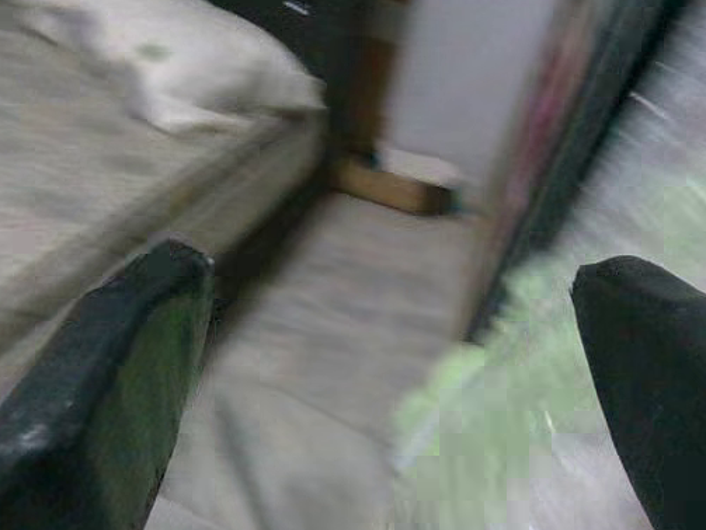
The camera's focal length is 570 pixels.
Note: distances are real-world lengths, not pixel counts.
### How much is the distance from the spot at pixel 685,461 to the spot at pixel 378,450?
That's roughly 97.6 cm.

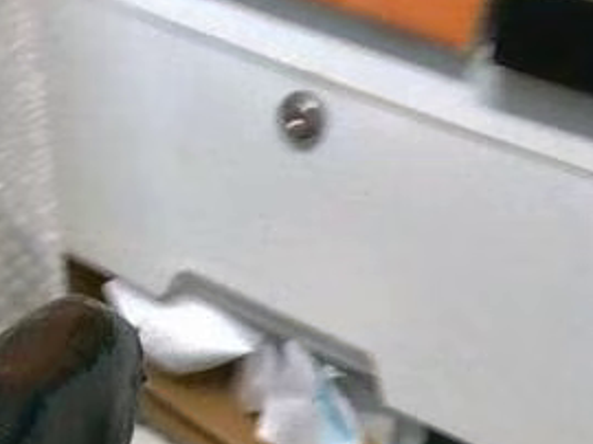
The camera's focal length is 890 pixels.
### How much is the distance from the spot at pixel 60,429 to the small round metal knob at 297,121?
That's roughly 31.6 cm.

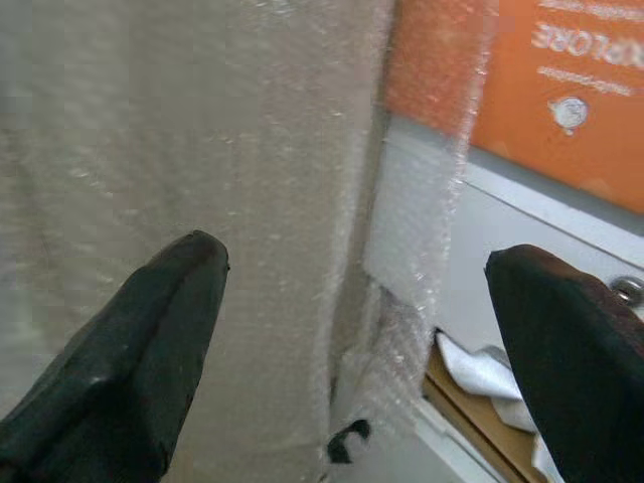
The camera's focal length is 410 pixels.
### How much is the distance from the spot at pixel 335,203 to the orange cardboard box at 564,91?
That's roughly 15.6 cm.

